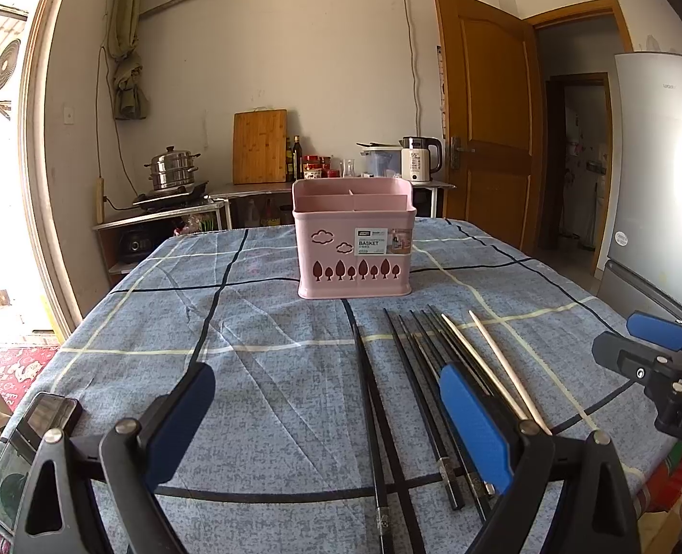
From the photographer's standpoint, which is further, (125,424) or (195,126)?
(195,126)

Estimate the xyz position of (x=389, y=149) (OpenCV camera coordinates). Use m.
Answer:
(0.265, -0.680, 1.461)

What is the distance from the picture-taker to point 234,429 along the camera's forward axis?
0.601ft

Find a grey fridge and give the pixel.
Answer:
[661, 169]

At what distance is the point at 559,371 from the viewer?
0.217 metres

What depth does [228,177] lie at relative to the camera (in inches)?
63.02

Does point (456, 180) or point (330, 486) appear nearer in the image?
point (330, 486)

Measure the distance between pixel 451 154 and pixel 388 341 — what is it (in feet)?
4.783

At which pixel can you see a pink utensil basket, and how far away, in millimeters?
(354, 241), 348 millimeters

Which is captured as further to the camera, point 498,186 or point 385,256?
point 498,186

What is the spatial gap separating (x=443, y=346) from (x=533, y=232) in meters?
1.943

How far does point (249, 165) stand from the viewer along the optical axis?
154.5cm

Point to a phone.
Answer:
(48, 418)

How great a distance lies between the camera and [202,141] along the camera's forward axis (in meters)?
1.487

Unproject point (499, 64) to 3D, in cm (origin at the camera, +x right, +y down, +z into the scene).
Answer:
(96.6, -126.5, 122.1)

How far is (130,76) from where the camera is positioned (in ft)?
3.532

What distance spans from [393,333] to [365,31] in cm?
192.7

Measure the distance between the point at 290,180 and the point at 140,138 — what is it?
103.1 centimetres

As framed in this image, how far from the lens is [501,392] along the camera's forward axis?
0.686 feet

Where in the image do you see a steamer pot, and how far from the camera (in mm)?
(172, 169), 1227 mm

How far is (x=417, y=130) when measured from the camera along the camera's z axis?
1682 mm
